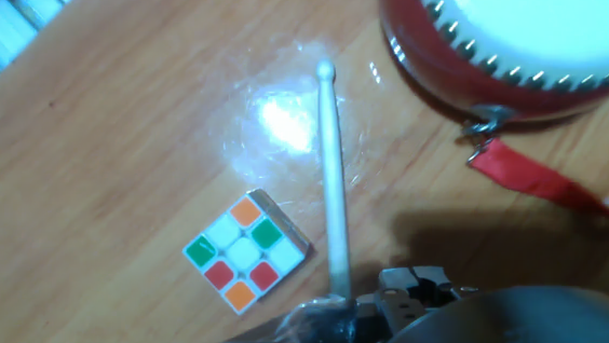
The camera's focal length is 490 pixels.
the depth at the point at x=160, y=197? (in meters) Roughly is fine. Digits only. 0.36
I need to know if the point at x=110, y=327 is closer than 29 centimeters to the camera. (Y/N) N
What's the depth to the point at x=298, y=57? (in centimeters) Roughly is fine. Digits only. 35
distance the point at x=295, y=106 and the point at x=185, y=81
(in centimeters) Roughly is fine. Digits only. 8
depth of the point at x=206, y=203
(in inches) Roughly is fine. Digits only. 14
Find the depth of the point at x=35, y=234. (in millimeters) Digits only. 371
